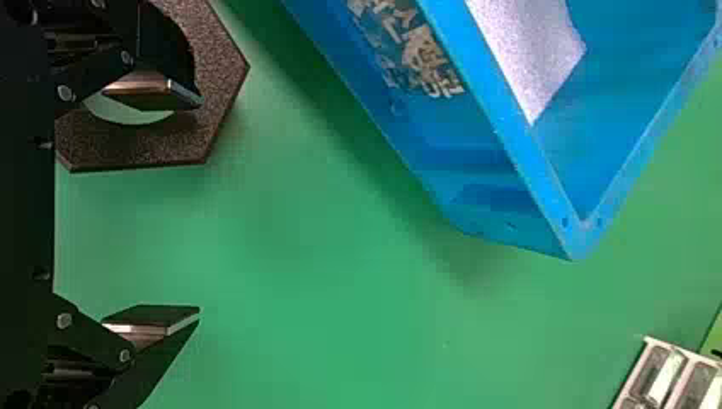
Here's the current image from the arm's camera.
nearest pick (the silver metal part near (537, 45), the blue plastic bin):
The blue plastic bin
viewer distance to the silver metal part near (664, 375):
421 mm
